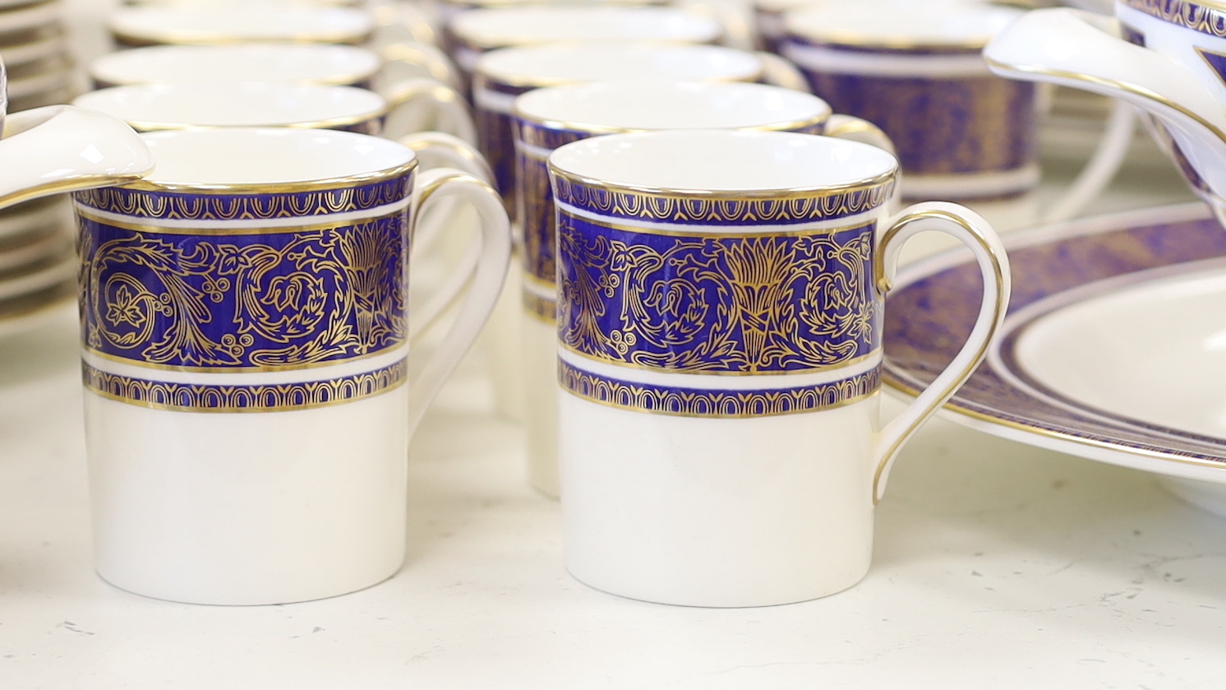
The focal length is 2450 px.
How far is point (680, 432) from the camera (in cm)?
52.0
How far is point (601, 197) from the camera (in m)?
0.515
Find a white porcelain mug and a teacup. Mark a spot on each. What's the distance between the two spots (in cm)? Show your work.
White porcelain mug: pixel (736, 359), depth ≈ 51.4 cm
Teacup: pixel (261, 358), depth ≈ 51.7 cm
Gap in the image plane ≈ 10.0 cm
Depth gap = 51.7 − 51.4 = 0.3 cm
Straight-line distance = √(gap in the image plane² + depth gap²) = √(10.0² + 0.3²) = 10.0 cm
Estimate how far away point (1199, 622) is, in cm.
52.9
